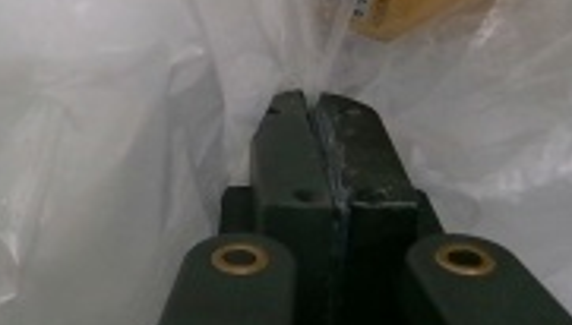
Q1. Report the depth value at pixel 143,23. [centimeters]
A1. 13.6

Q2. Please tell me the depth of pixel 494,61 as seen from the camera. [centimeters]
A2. 13.1

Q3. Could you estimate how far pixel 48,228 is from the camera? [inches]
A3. 4.9

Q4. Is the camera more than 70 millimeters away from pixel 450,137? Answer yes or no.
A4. Yes

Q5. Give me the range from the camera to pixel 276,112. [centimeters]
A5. 10.7

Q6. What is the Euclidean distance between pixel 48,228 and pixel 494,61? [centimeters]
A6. 8.9

